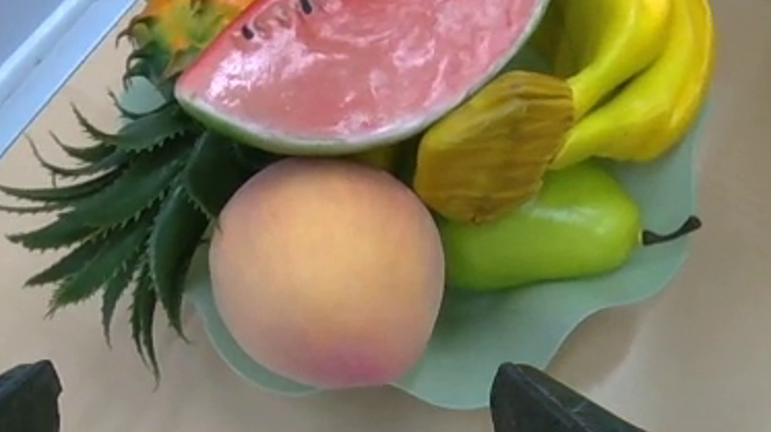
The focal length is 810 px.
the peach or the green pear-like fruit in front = the peach
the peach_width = 7 cm
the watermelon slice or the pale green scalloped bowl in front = the watermelon slice
